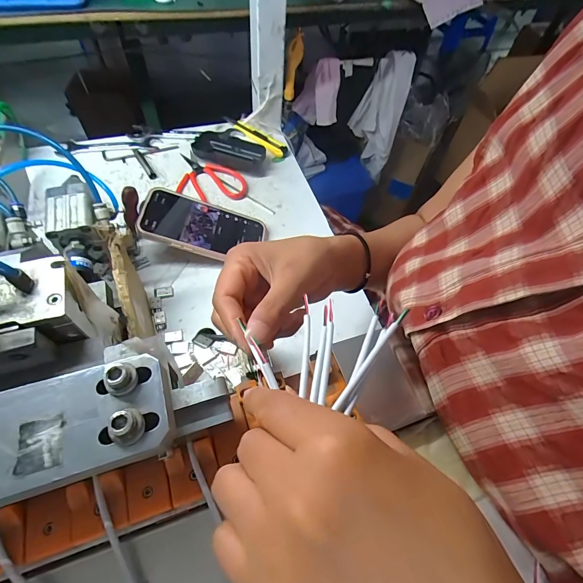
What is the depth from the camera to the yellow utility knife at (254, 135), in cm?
56.7
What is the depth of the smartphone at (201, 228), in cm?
42.3
